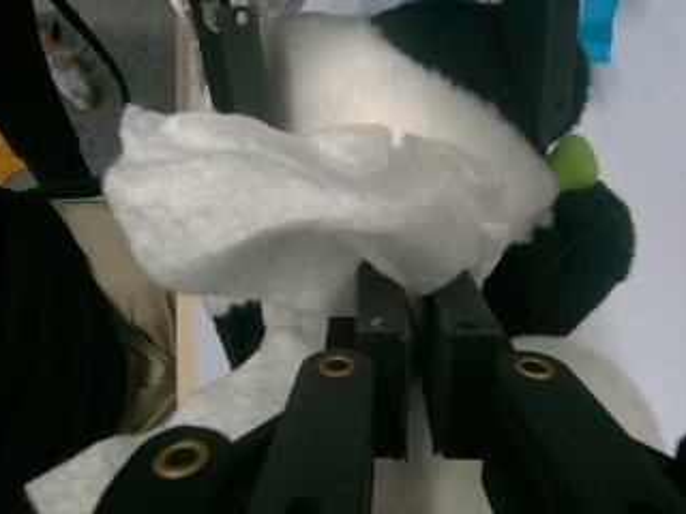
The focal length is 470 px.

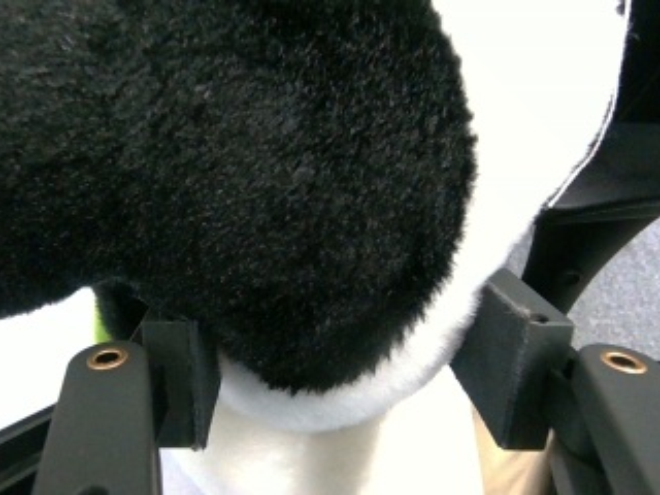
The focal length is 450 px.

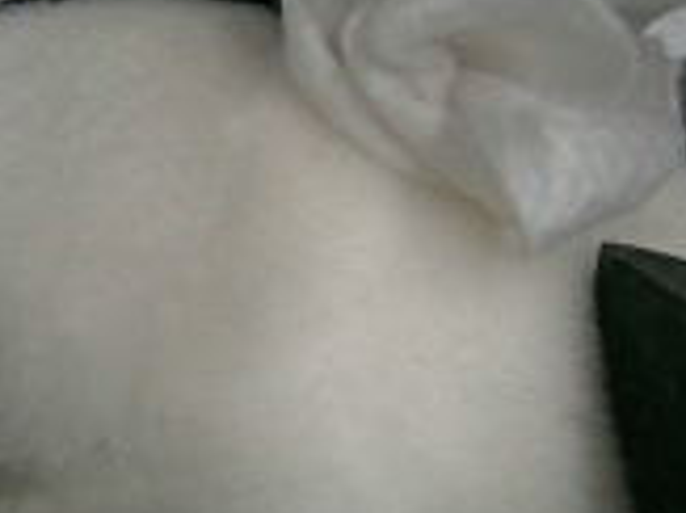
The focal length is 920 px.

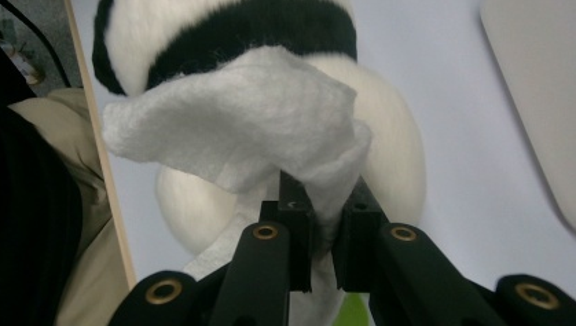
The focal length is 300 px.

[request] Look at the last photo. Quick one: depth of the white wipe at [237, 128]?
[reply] 75 millimetres
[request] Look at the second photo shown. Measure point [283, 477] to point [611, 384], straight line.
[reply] 74 millimetres
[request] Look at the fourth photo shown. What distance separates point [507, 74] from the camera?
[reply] 249 millimetres
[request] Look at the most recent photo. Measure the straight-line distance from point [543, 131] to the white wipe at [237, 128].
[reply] 247 millimetres
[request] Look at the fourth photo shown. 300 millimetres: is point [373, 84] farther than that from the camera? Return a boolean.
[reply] false
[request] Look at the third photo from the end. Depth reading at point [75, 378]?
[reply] 61 millimetres
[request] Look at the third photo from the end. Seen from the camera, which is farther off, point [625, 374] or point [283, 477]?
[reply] point [283, 477]
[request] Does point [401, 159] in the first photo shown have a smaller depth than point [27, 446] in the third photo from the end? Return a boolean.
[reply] false
